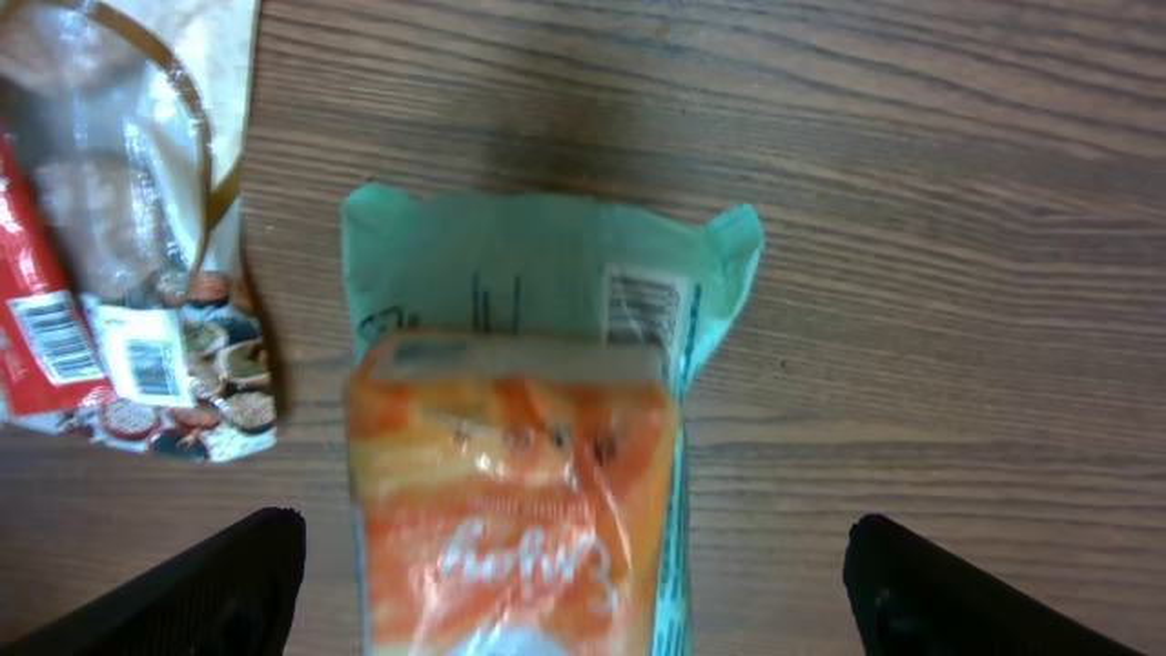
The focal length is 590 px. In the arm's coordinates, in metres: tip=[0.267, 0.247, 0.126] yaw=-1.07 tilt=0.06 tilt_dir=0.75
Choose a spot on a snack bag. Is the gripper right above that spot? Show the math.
Snack bag: at (529, 266)
Going straight down, the gripper lands at: (577, 536)
Error right in the picture ~ -0.011 m
Error up in the picture ~ 0.037 m
Picture right, in the arm's axes = (cos(yaw), sin(yaw)) = (cos(-1.07), sin(-1.07)) = (0.480, -0.877)
Picture up, in the arm's axes = (-sin(yaw), cos(yaw)) = (0.877, 0.480)
Move = error right * picture right + error up * picture up = -0.011 * (0.480, -0.877) + 0.037 * (0.877, 0.480) = (0.027, 0.027) m
New position = tip + move = (0.267, 0.247) + (0.027, 0.027) = (0.294, 0.274) m
Distance to move = sqrt(0.027**2 + 0.027**2) = 0.038 m
Lined up (within 0.02 m)? 0.038 >= 0.02, so no
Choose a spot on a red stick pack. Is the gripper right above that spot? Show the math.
Red stick pack: at (50, 365)
Going straight down, the gripper lands at: (577, 536)
Error right in the picture ~ -0.183 m
Error up in the picture ~ -0.020 m (as if seen from straight overhead; perspective puts the point's pixel above the landing spot)
Picture right, in the arm's axes = (cos(yaw), sin(yaw)) = (cos(-1.07), sin(-1.07)) = (0.480, -0.877)
Picture up, in the arm's axes = (-sin(yaw), cos(yaw)) = (0.877, 0.480)
Move = error right * picture right + error up * picture up = -0.183 * (0.480, -0.877) + (-0.020) * (0.877, 0.480) = (-0.105, 0.151) m
New position = tip + move = (0.267, 0.247) + (-0.105, 0.151) = (0.162, 0.398) m
Distance to move = sqrt((-0.105)**2 + 0.151**2) = 0.184 m
Lined up (within 0.02 m)? 0.184 >= 0.02, so no
